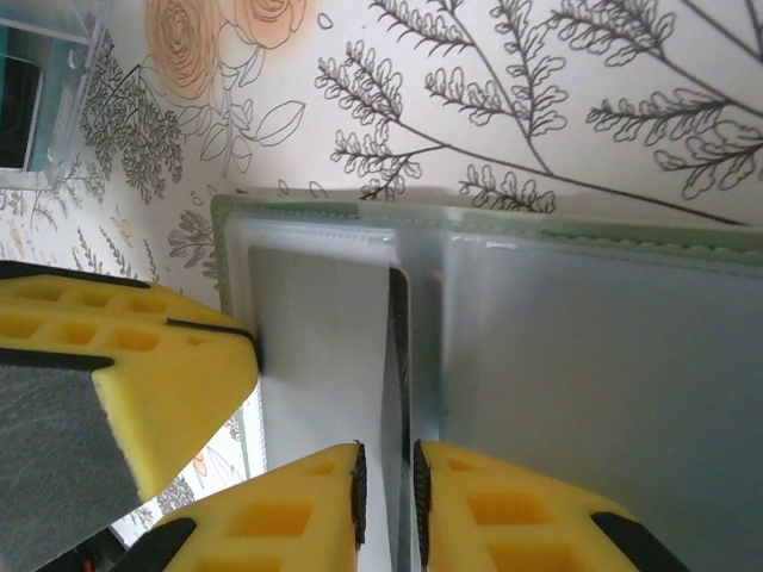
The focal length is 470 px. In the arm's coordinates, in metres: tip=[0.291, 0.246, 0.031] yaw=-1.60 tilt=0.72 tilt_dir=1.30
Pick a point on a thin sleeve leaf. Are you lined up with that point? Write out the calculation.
Thin sleeve leaf: at (399, 358)
Spot straight below the gripper: (429, 432)
Error right in the image ≈ -0.008 m
Error up in the image ≈ 0.016 m
Image right, in the arm's axes = (cos(yaw), sin(yaw)) = (cos(-1.60), sin(-1.60)) = (-0.029, -1.000)
Image up, in the arm's axes = (-sin(yaw), cos(yaw)) = (1.000, -0.029)
Move = error right × image right + error up × image up = -0.008 × (-0.029, -1.000) + 0.016 × (1.000, -0.029) = (0.016, 0.008) m
Target = tip + move = (0.291, 0.246) + (0.016, 0.008) = (0.307, 0.254) m
Distance to move = √(0.016² + 0.008²) = 0.018 m
Lined up (within 0.02 m)? 0.018 < 0.02, so yes
